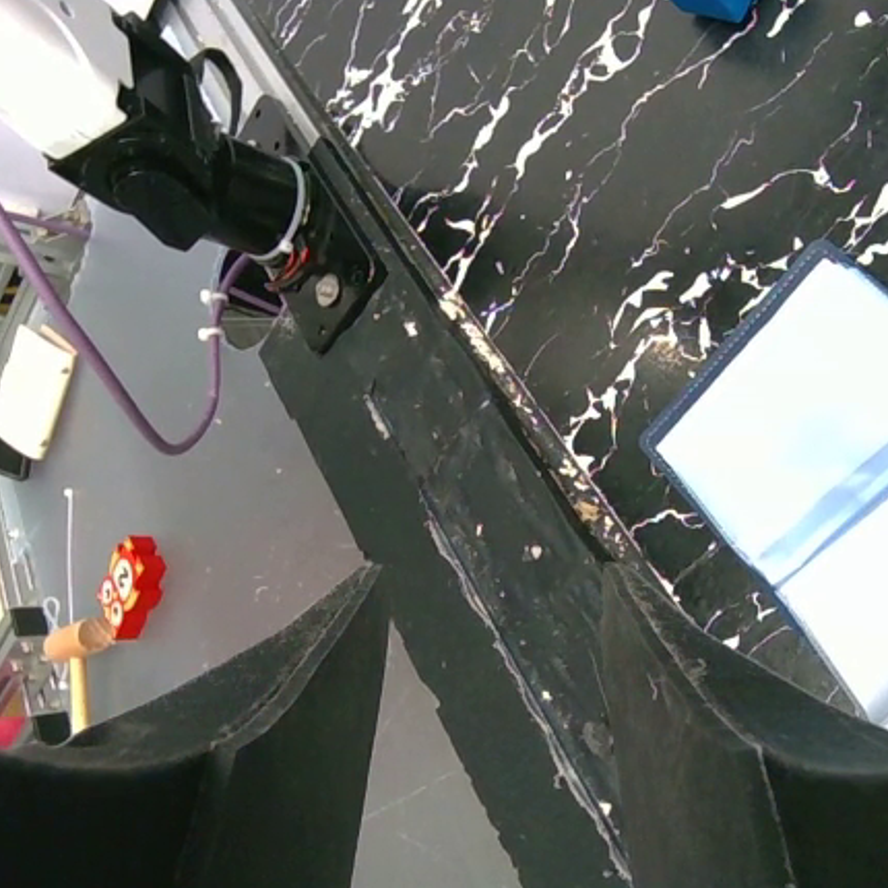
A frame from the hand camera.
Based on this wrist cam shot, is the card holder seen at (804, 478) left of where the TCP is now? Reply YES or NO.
NO
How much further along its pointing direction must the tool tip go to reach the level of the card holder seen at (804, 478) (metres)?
0.102 m
